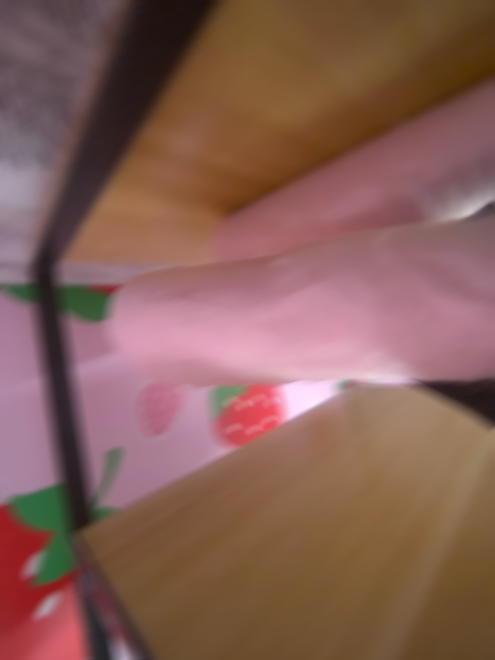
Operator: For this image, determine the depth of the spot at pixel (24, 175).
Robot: Approximately 10.1 cm
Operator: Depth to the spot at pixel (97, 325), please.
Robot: Approximately 30.3 cm
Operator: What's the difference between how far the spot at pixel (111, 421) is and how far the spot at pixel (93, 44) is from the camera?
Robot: Approximately 24.1 cm
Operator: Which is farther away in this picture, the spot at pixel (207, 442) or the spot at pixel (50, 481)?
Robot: The spot at pixel (207, 442)
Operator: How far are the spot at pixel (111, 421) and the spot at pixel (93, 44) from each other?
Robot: Approximately 31.0 cm
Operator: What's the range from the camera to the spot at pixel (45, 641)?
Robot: Approximately 23.3 cm
